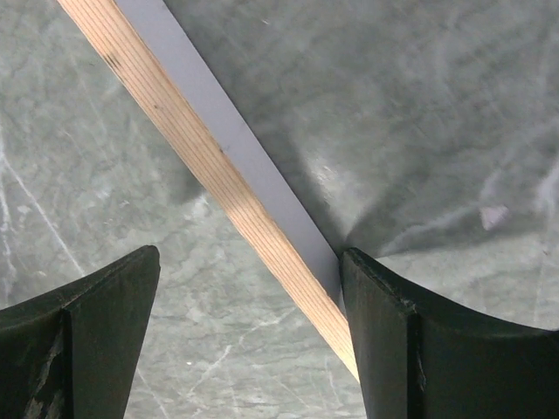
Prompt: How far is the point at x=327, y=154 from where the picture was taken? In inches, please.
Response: Approximately 5.0 in.

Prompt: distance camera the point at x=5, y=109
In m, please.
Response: I'd say 0.153 m.

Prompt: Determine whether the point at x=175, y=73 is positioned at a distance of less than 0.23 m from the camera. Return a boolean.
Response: True

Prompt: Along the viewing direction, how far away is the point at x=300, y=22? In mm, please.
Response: Looks like 105 mm.

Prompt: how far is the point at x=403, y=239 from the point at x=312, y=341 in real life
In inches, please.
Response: 3.3 in or so.

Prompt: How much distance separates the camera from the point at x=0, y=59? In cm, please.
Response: 13.9 cm.

